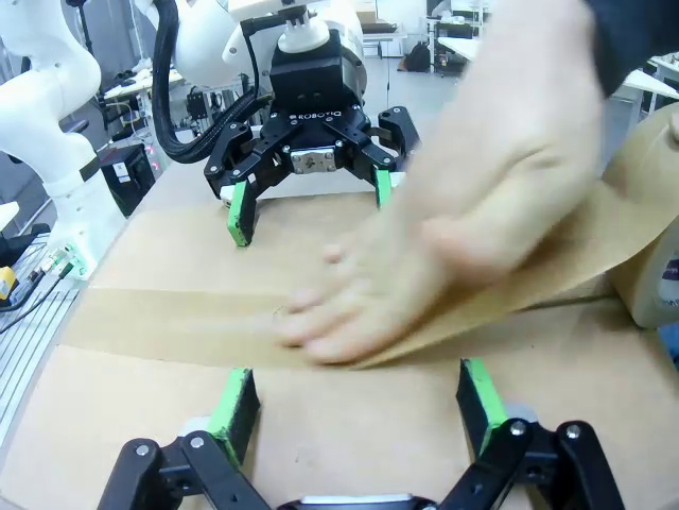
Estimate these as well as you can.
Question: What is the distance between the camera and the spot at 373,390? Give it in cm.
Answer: Around 15 cm

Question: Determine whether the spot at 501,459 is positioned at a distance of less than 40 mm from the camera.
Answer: Nope

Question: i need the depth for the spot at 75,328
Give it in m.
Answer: Around 0.19 m

